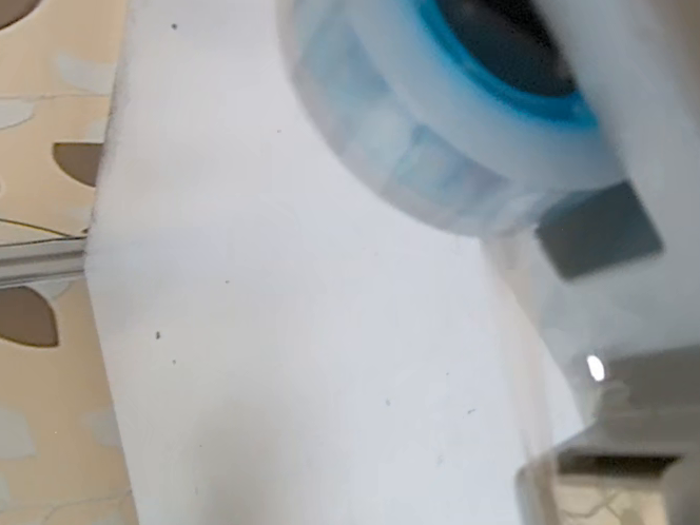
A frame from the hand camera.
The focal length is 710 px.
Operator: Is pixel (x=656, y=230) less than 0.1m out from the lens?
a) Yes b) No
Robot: a) Yes
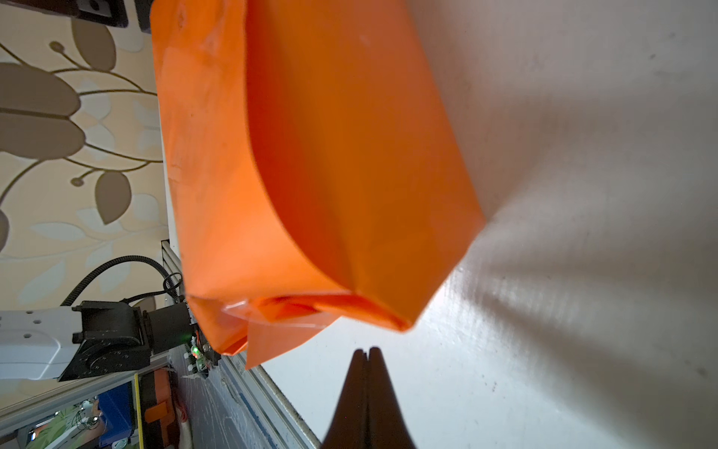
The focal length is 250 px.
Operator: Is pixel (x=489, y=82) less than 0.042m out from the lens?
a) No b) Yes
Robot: a) No
